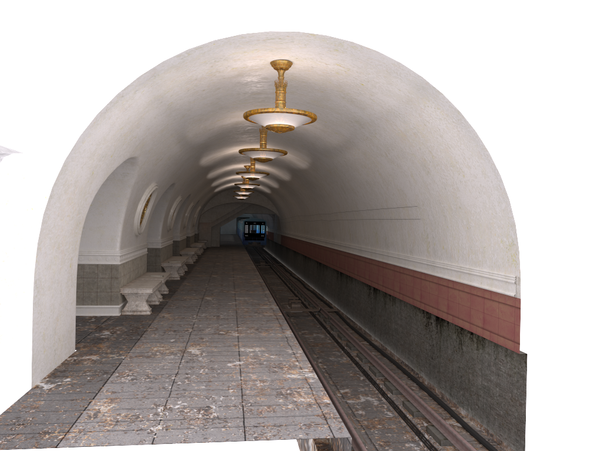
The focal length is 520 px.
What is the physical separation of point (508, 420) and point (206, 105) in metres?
6.53

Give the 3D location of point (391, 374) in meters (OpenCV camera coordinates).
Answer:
(1.61, 2.63, 9.22)

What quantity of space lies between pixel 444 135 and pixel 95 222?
653cm

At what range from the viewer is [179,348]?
745cm

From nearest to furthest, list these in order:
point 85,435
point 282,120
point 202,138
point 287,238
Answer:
point 85,435
point 282,120
point 202,138
point 287,238

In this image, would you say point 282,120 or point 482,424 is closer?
point 282,120

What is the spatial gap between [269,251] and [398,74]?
41487 mm

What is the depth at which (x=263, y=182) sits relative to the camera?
2665 centimetres

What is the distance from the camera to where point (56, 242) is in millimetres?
6195

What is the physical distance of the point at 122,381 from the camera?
19.3ft

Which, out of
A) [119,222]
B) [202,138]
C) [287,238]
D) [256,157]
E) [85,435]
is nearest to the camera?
[85,435]

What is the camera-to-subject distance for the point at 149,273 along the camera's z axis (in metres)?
12.7

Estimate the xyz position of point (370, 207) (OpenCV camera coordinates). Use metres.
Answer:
(1.67, -0.43, 12.41)

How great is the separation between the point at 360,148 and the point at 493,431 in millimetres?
5620

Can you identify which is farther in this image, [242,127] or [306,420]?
[242,127]

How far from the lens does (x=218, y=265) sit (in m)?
21.3

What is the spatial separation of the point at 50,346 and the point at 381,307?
26.1 feet

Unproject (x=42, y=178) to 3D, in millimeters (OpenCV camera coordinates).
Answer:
(-3700, -669, 7466)

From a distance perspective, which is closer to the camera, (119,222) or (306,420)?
(306,420)

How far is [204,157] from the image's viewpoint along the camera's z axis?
47.5ft

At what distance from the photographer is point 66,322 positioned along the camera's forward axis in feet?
22.2

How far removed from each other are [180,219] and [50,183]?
14.4 meters

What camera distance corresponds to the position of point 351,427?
672cm
